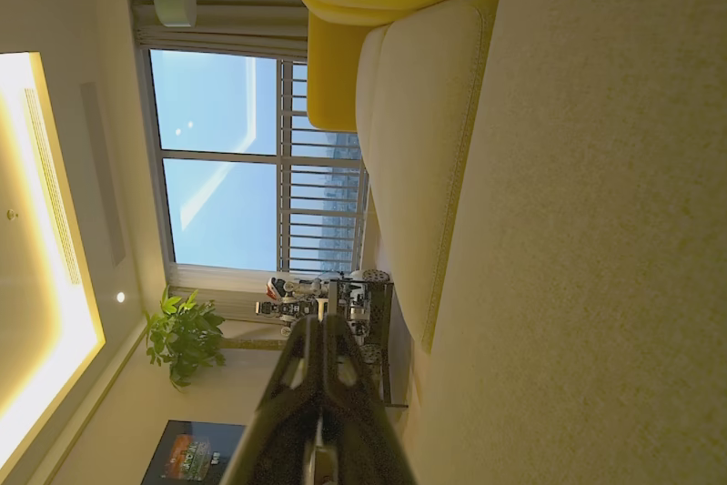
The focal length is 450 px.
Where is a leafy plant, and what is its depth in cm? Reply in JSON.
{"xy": [183, 334], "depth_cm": 392.9}
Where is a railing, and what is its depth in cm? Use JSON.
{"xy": [320, 166], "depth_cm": 424.0}
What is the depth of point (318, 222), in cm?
454.2
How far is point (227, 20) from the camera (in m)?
3.447
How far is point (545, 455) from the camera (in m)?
0.226
